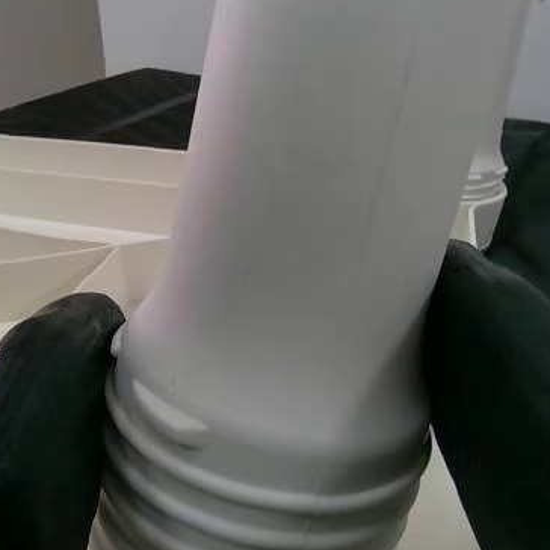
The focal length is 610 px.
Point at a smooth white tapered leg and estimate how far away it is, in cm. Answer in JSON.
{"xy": [268, 435], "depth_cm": 7.0}
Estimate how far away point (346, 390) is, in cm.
7.2
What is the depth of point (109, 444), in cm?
7.8
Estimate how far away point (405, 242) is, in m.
0.070
